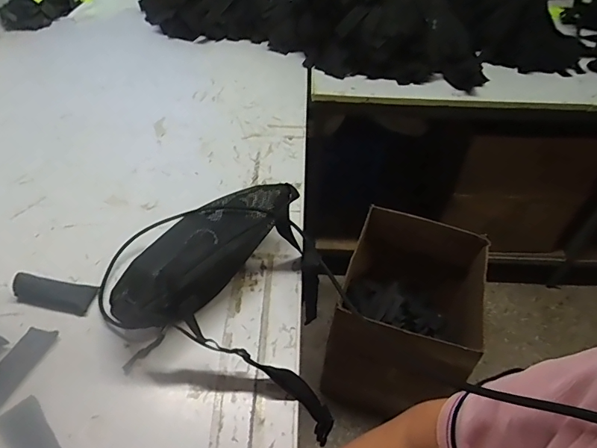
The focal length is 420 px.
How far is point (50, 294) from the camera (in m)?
0.564
